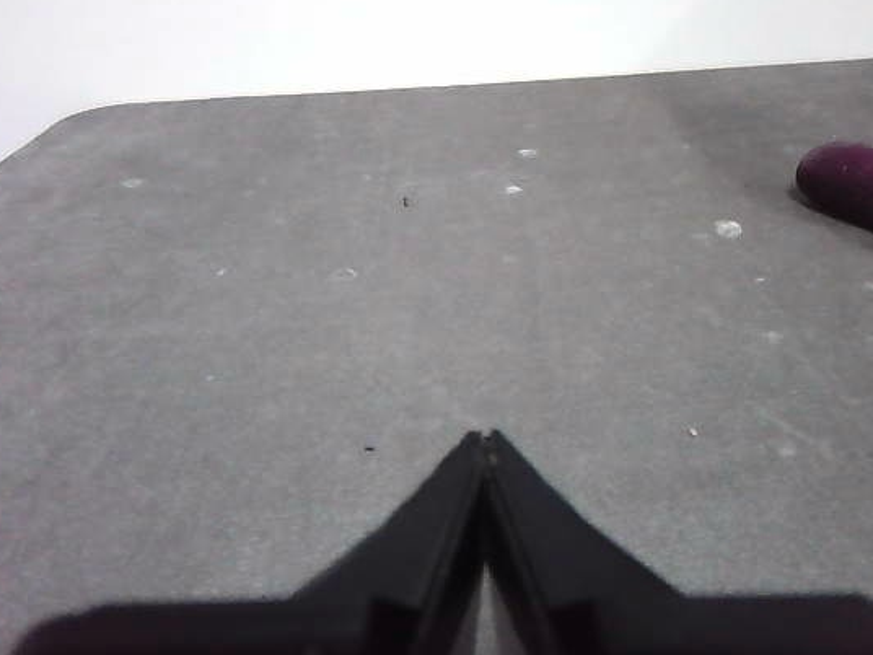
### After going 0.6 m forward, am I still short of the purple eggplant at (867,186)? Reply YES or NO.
NO.

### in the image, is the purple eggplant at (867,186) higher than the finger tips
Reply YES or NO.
YES.

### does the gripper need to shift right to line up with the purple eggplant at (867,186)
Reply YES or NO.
YES.

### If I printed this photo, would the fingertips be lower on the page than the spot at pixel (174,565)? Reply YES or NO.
NO.

